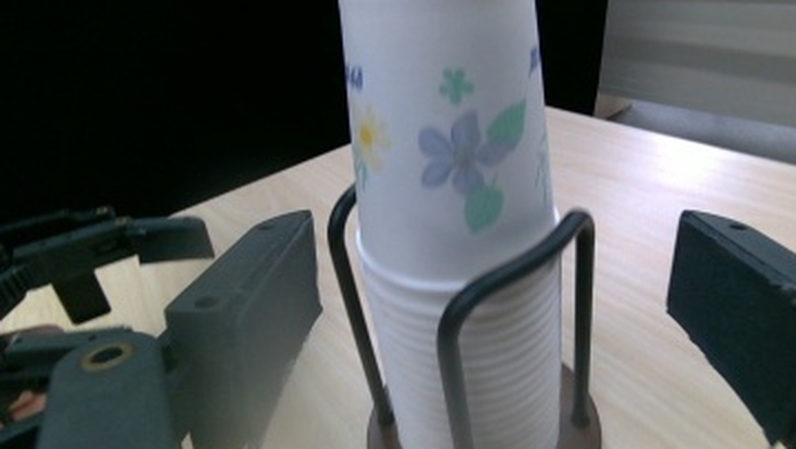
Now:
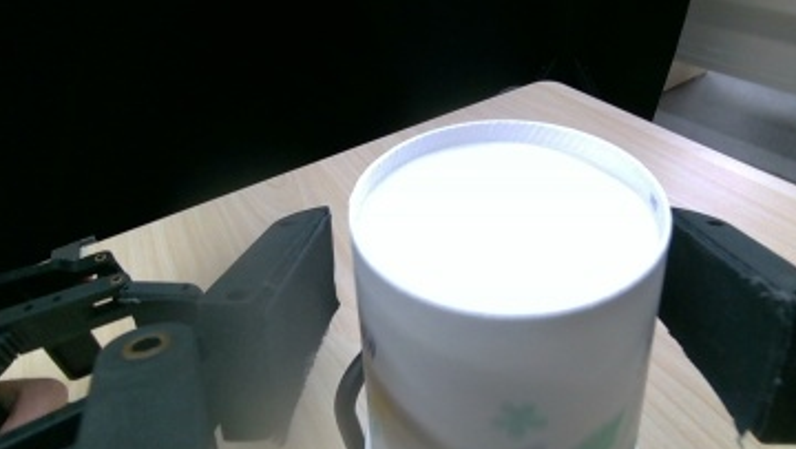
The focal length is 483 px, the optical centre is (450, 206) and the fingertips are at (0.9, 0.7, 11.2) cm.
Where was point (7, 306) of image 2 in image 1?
[23, 244]
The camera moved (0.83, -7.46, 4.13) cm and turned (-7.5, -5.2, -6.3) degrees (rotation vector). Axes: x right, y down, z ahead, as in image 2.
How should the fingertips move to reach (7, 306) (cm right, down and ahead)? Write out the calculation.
Same point in image 1: (23, 244)
Lens distortion: small
Without the rotation = (23, 244) rotated by (7.5, 5.2, 6.3) degrees = (96, 139)
Shift in y = 139 - 306 = -167 px
Pixels from centre = 139 - 206 = -67 px
Depth = (focal length · move down - pixels from centre · move ahead) / shift = (483 · (-7.46) - (-67) · 4.13) / (-167) = (-3603.18 - (-276.71)) / (-167) = -3326.47 / (-167) = 19.9 cm
Right of the camera = (x - centre x) · depth / focal length = (7 - 450) · 19.9 / 483 = -18.3 cm
Down from the camera = (y - centre y) · depth / focal length = (306 - 206) · 19.9 / 483 = 4.1 cm
Offset = (right, down, depth) - fingertips = (-18.3, 4.1, 19.9) - (0.9, 0.7, 11.2) = (-19.2, 3.4, 8.7) cm
Would the fingertips close on that exact spot? no
